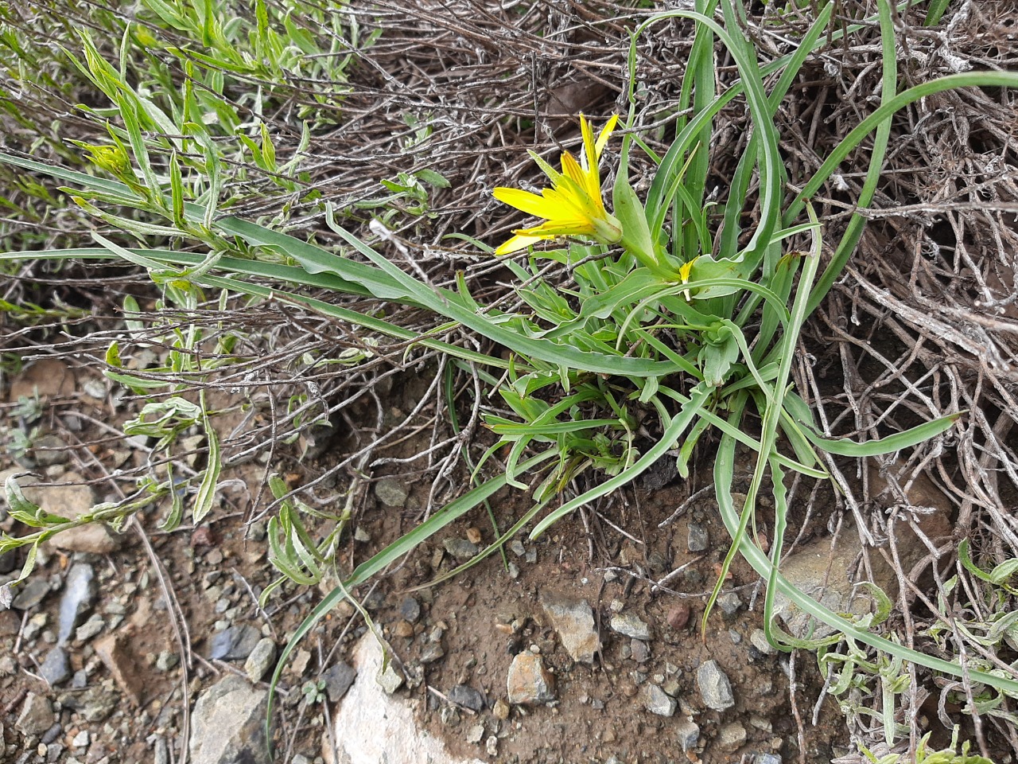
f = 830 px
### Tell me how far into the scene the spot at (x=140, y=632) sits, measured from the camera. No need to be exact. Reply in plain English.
Roughly 34 cm from the viewpoint.

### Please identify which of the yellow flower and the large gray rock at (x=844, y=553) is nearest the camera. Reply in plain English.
The closer one is the yellow flower.

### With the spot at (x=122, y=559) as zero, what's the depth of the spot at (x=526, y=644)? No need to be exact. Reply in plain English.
Just about -6 cm.

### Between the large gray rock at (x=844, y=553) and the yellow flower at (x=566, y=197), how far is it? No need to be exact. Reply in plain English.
15 cm or so.

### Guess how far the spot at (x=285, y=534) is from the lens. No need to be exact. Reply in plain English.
It's roughly 29 cm from the lens.

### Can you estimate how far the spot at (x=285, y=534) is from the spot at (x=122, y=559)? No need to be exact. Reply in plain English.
Looks like 11 cm.

